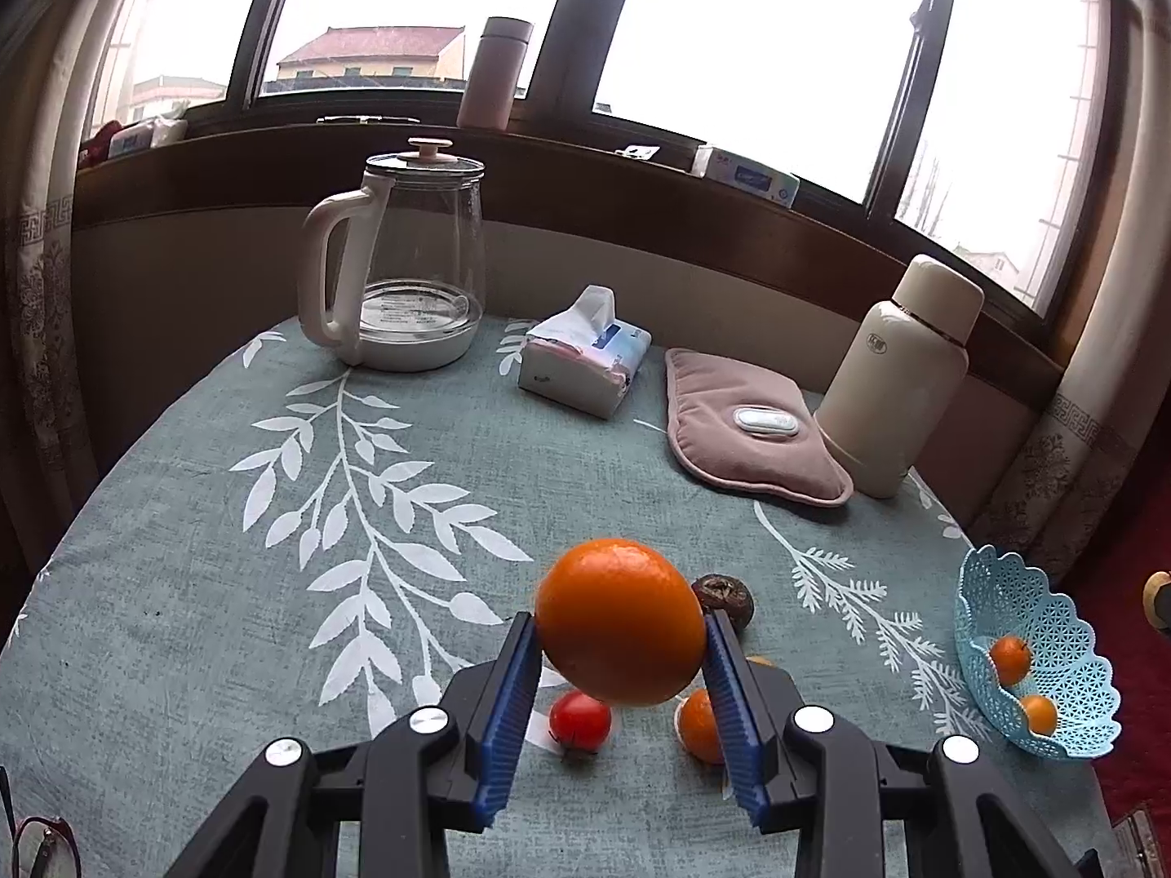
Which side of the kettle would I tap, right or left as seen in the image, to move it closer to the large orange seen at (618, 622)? Left.
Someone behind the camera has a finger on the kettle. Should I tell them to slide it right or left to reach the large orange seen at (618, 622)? Right.
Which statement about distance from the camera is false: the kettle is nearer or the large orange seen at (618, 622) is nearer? The kettle is nearer.
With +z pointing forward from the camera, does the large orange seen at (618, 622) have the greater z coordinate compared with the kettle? No.
